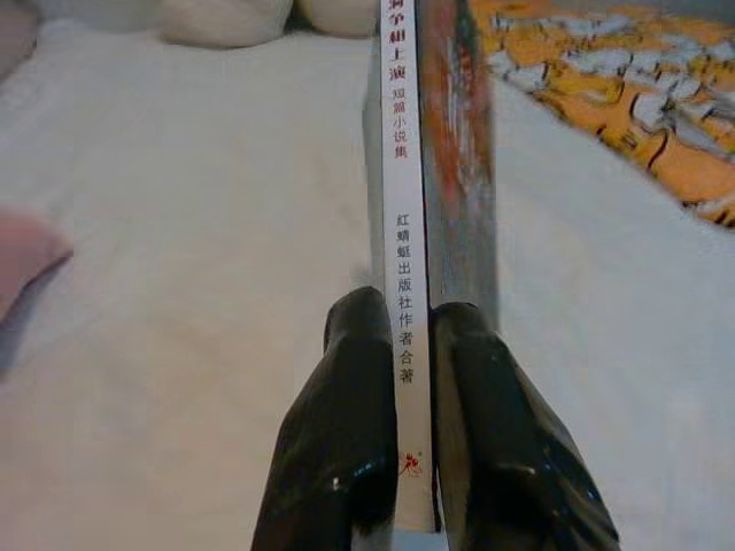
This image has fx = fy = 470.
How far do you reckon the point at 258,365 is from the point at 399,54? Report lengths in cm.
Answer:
24.8 centimeters.
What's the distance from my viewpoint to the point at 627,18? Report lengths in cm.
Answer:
101.4 centimeters.
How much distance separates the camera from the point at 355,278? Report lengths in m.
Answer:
0.389 meters.
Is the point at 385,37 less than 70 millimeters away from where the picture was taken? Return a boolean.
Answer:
False
